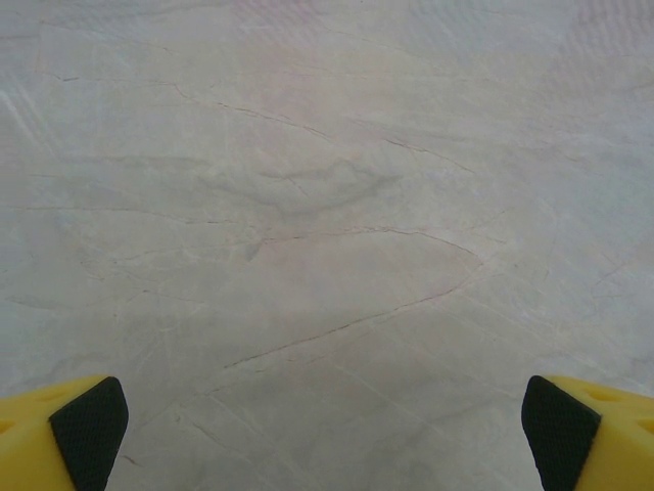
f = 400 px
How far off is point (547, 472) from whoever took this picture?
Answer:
~8.8 cm
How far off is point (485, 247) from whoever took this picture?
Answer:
~18.5 cm
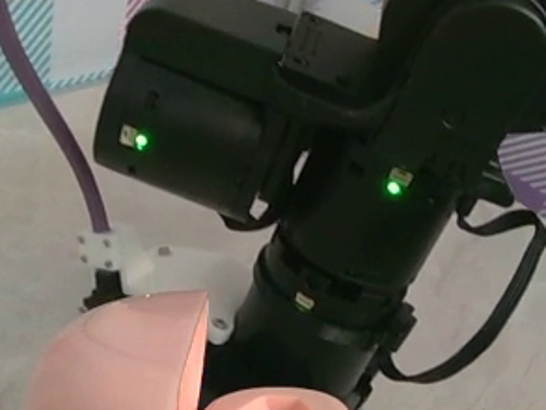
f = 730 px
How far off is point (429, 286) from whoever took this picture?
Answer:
~58.9 cm
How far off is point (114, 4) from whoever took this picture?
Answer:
~72.0 cm
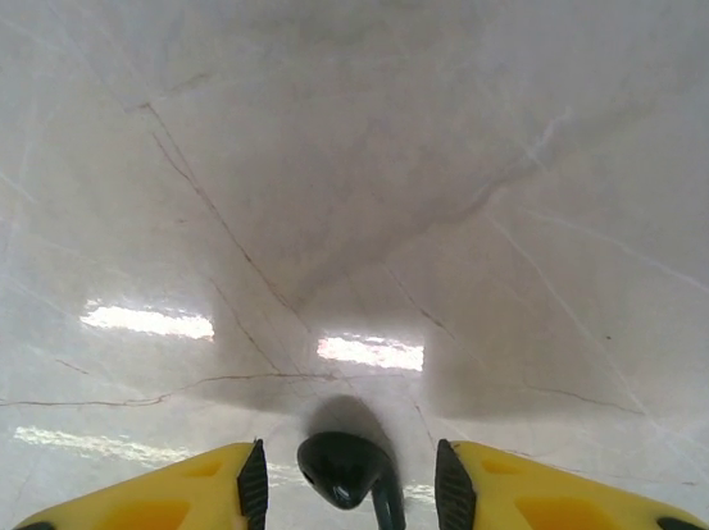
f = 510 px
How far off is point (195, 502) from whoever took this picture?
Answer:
~6.7 cm
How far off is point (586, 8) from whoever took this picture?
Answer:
~7.1 cm
